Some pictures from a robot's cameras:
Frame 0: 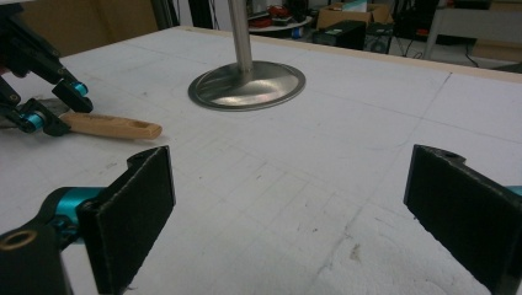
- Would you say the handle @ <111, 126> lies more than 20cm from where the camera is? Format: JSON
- {"result": true}
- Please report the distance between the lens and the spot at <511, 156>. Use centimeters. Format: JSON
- {"result_cm": 19.9}
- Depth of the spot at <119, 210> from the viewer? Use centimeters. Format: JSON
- {"result_cm": 6.5}
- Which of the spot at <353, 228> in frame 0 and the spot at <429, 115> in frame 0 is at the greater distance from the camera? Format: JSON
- {"result": "spot at <429, 115> in frame 0"}
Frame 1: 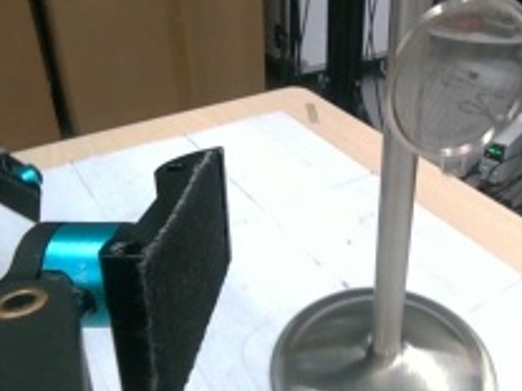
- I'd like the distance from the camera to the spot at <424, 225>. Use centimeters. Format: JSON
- {"result_cm": 49.8}
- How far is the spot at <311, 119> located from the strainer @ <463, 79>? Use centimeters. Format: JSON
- {"result_cm": 53.1}
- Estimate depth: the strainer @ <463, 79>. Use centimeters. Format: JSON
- {"result_cm": 20.2}
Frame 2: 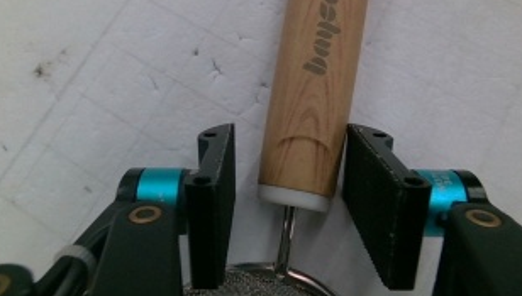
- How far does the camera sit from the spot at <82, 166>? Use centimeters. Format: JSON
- {"result_cm": 11.7}
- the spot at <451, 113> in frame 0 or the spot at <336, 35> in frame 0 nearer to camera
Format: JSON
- {"result": "spot at <451, 113> in frame 0"}
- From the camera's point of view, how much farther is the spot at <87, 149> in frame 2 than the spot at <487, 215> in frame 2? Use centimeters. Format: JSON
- {"result_cm": 5.0}
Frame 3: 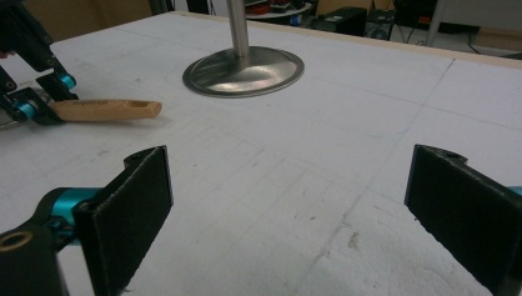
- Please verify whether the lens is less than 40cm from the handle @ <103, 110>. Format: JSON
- {"result": true}
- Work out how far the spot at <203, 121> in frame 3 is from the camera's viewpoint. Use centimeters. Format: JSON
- {"result_cm": 25.0}
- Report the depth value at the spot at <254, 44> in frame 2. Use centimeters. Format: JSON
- {"result_cm": 12.2}
